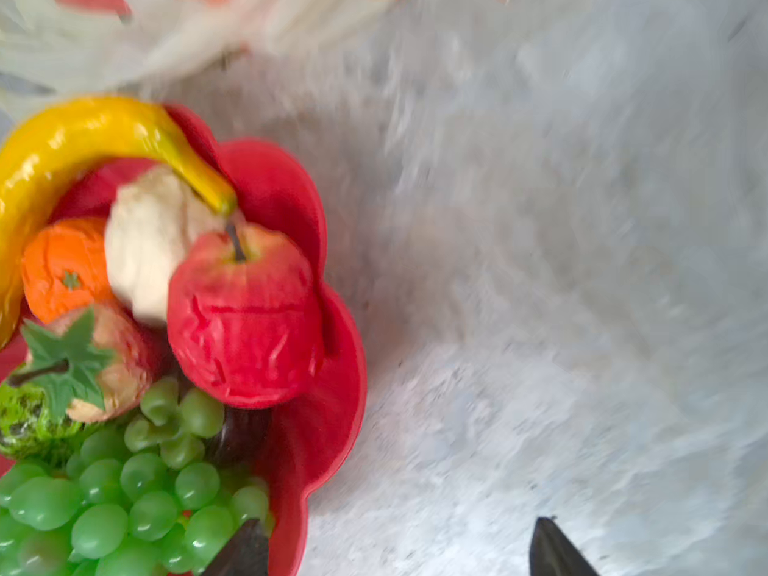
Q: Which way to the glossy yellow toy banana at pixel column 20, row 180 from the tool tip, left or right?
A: left
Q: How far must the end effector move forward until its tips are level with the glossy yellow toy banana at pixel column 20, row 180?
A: 146 millimetres
